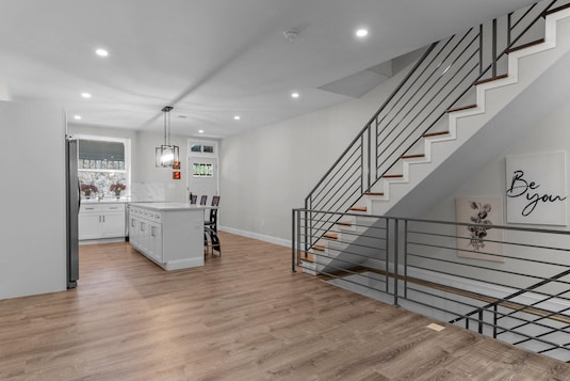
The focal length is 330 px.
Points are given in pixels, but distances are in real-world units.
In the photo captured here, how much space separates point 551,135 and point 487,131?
1022 millimetres

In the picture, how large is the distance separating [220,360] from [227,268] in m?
2.78

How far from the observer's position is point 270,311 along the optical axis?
3.28 meters

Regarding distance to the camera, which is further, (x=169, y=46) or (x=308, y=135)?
(x=308, y=135)

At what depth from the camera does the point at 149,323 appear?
301 cm

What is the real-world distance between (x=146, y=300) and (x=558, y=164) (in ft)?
15.6

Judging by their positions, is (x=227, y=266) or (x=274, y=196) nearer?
(x=227, y=266)

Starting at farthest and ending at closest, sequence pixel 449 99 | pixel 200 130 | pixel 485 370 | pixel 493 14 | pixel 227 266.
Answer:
pixel 200 130
pixel 227 266
pixel 449 99
pixel 493 14
pixel 485 370

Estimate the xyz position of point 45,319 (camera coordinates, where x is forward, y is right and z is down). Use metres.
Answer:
(3.15, -2.24, 1.21)

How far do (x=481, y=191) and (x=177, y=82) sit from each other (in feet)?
14.7

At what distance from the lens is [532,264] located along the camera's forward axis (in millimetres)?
3710

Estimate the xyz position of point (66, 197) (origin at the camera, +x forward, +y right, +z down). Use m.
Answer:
(4.20, -2.71, 0.10)

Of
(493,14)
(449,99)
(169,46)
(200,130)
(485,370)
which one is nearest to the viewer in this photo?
(485,370)

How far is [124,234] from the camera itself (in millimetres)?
7755

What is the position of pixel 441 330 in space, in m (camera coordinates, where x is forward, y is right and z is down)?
(2.75, 1.36, 1.21)

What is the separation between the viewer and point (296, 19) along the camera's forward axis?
3.12 meters

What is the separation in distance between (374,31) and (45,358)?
3.97 metres

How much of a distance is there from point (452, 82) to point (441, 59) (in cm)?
42

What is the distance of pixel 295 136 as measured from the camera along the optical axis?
7.05 metres

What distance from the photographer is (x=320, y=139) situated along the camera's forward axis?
21.1 feet

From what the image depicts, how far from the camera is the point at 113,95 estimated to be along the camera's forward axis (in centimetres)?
555

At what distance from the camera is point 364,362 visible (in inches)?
89.1

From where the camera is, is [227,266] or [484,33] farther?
[227,266]
